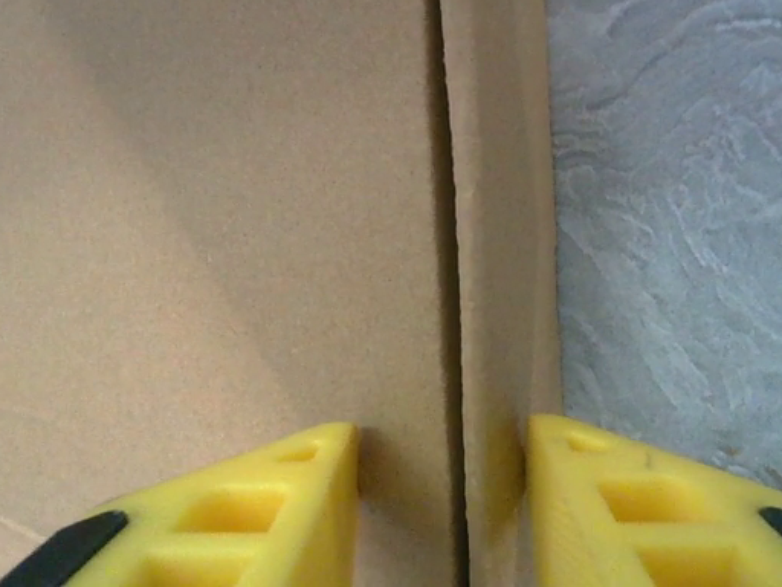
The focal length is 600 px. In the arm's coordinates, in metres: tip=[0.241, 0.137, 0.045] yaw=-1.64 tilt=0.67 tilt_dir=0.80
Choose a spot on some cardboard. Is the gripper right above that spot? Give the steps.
Cardboard: pixel (249, 205)
Going straight down, the gripper lands at: (444, 446)
Offset right in the picture ≈ -0.034 m
Offset up in the picture ≈ 0.039 m
Picture right, in the arm's axes = (cos(yaw), sin(yaw)) = (cos(-1.64), sin(-1.64)) = (-0.069, -0.998)
Picture up, in the arm's axes = (-sin(yaw), cos(yaw)) = (0.998, -0.069)
Move = offset right × picture right + offset up × picture up = -0.034 × (-0.069, -0.998) + 0.039 × (0.998, -0.069) = (0.041, 0.031) m
New position = tip + move = (0.241, 0.137) + (0.041, 0.031) = (0.282, 0.168) m
Length of the move = √(0.041² + 0.031²) = 0.051 m
Lined up (within 0.02 m)? 0.051 ≥ 0.02, so no
